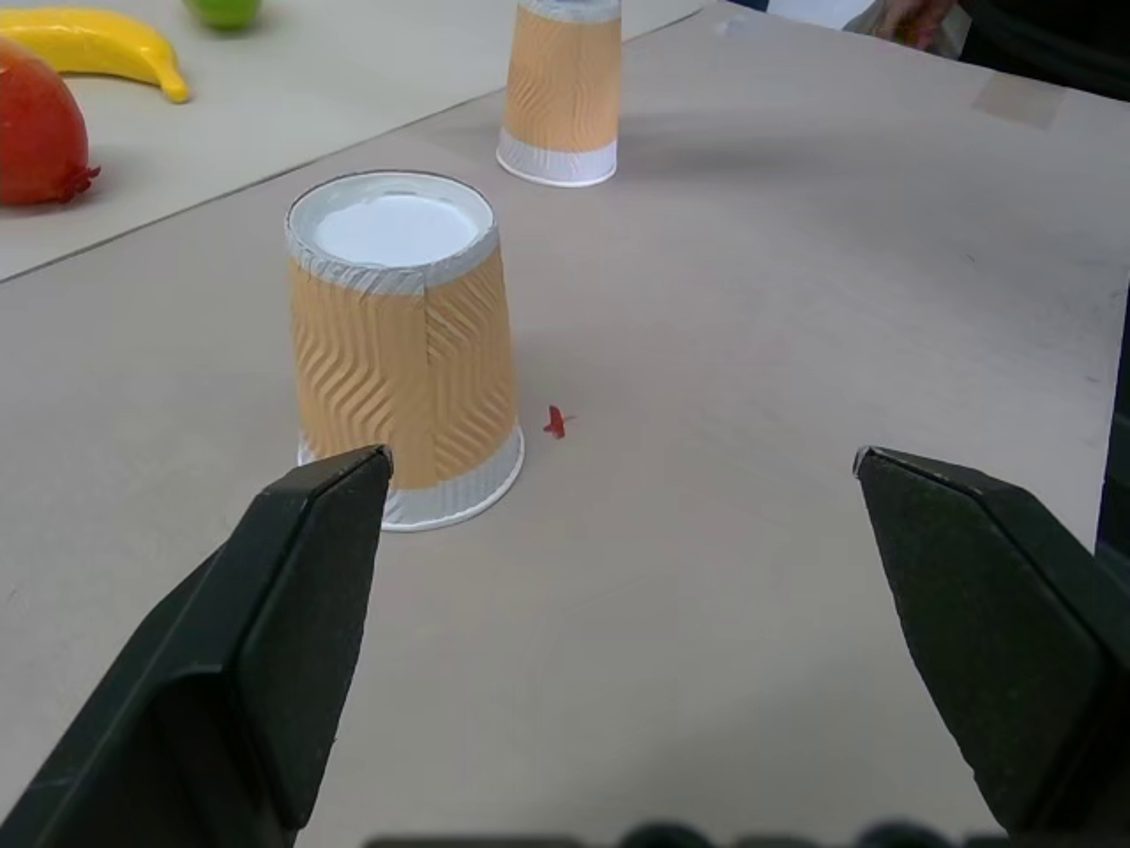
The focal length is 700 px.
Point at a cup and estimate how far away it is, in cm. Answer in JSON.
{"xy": [398, 290], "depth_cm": 16.7}
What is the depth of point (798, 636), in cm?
19.5
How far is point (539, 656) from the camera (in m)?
0.186
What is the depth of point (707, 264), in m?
0.337
